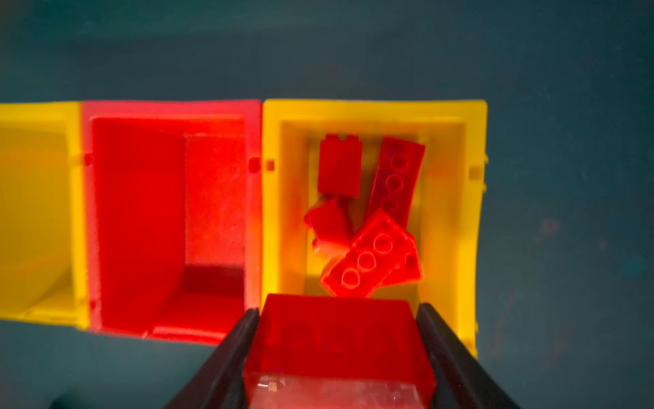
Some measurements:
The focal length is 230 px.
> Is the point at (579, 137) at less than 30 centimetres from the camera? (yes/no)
yes
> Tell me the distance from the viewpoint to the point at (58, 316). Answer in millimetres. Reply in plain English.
From the lens, the point at (58, 316) is about 198 millimetres away.
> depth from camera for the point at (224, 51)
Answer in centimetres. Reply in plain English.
The z-distance from the camera to the point at (224, 51) is 20.9 centimetres.
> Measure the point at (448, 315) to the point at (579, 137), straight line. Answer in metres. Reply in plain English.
The real-world distance between the point at (448, 315) and the point at (579, 137) is approximately 0.172 metres.
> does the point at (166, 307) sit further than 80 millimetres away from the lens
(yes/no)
yes
